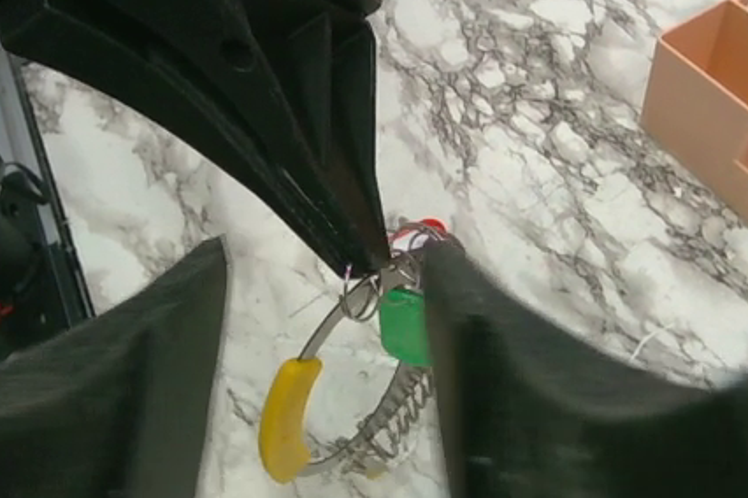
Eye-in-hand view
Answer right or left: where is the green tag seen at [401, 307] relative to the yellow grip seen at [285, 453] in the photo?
Right

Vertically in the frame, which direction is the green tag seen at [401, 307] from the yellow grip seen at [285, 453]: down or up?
Up

